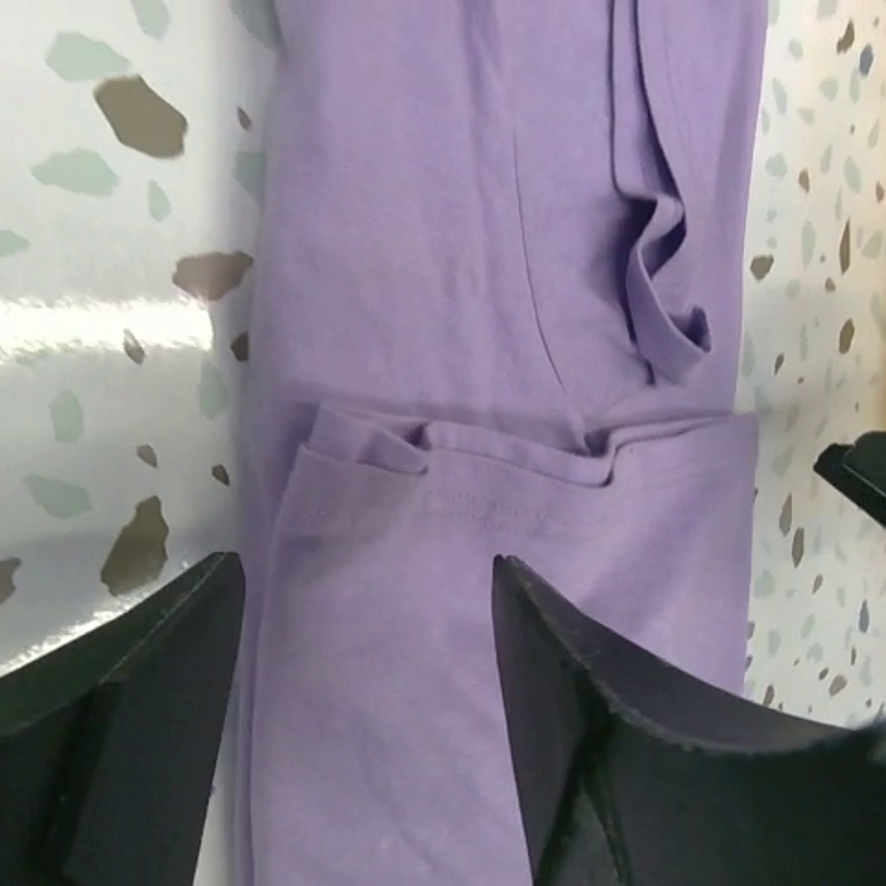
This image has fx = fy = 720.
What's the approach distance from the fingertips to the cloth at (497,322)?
Approx. 96 mm.
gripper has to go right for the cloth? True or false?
True
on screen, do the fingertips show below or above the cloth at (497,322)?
Below.
